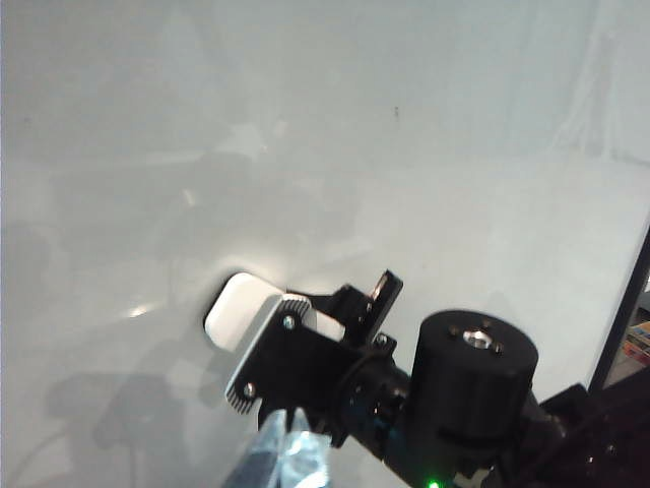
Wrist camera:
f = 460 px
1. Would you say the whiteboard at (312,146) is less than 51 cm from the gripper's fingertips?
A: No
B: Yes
B: Yes
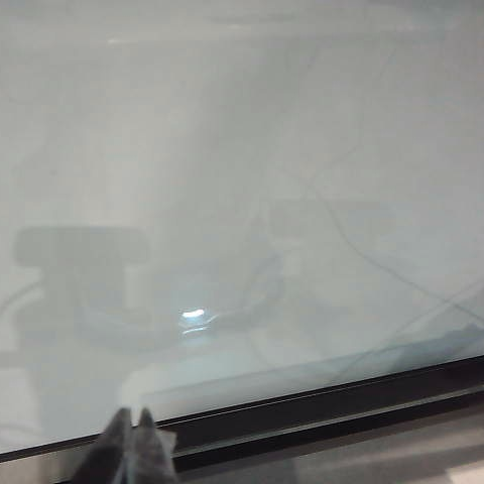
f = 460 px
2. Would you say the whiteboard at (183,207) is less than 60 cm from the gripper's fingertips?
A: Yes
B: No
A: Yes
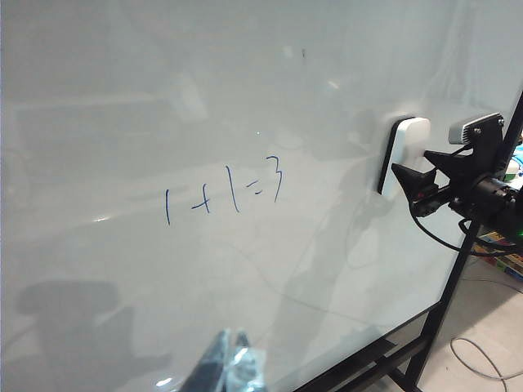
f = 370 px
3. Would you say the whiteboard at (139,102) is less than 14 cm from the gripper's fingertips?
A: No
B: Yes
A: No
